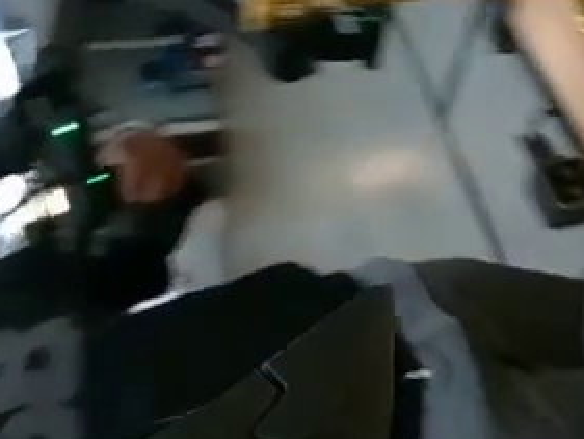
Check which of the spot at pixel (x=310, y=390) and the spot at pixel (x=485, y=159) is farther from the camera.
spot at pixel (x=485, y=159)
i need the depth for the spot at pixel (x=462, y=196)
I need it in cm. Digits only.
265
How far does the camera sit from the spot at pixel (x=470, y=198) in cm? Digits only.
260
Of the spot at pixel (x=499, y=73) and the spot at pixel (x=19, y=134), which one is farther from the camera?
spot at pixel (x=499, y=73)
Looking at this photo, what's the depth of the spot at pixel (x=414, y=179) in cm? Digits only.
315
